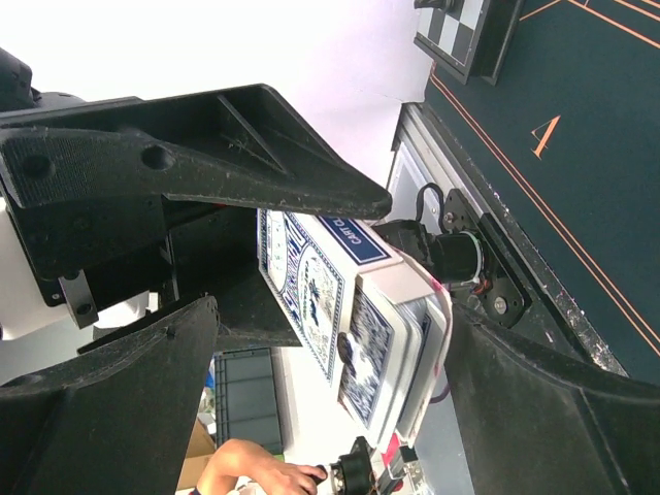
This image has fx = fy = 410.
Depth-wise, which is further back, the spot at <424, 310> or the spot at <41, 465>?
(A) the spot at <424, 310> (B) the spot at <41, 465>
(A)
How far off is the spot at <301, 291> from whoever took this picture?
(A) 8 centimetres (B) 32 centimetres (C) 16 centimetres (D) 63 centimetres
(C)
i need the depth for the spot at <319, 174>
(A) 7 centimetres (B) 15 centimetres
(B)
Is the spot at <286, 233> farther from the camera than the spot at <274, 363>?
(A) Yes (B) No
(B)
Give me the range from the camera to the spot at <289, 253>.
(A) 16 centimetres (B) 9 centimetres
(A)
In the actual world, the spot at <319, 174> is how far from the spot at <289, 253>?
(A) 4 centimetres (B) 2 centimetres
(A)
